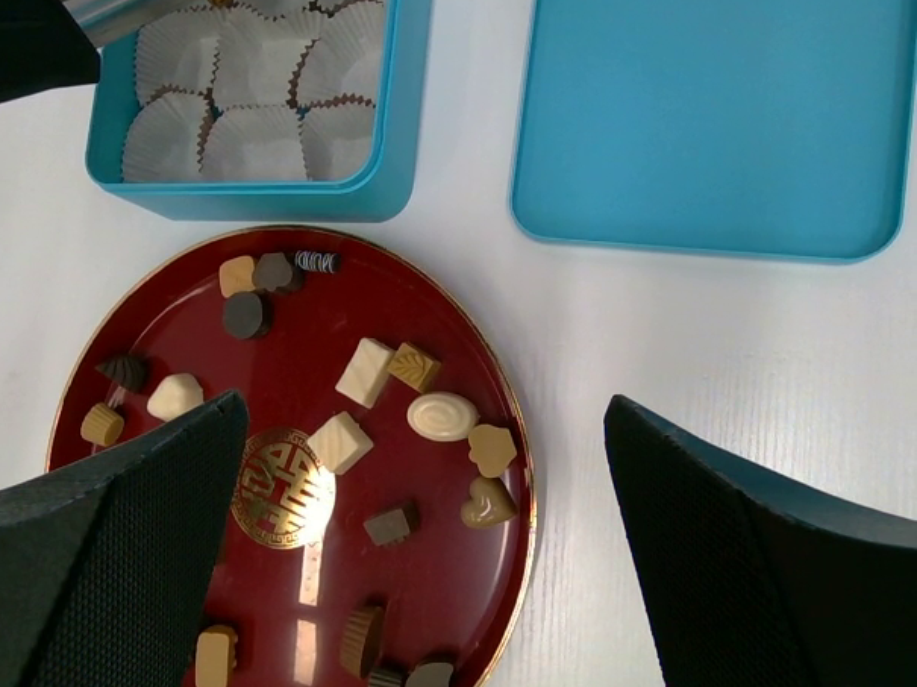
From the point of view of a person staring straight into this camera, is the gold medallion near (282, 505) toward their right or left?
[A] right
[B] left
A

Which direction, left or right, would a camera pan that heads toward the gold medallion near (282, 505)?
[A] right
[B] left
B

